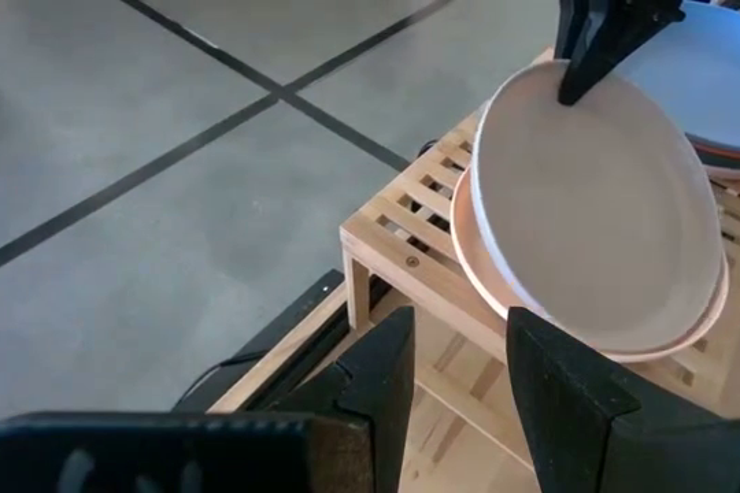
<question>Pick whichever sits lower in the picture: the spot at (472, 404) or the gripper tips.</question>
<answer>The spot at (472, 404).</answer>
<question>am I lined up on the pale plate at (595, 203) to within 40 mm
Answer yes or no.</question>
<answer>No.</answer>
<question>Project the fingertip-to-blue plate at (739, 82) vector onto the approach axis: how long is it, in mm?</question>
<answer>About 329 mm.</answer>
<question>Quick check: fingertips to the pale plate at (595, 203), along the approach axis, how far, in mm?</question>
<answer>About 185 mm.</answer>
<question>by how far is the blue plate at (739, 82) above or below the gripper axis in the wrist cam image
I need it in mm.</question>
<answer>62 mm up.</answer>
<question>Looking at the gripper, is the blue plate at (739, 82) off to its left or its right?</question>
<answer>Right.</answer>
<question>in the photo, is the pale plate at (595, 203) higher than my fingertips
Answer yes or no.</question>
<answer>Yes.</answer>
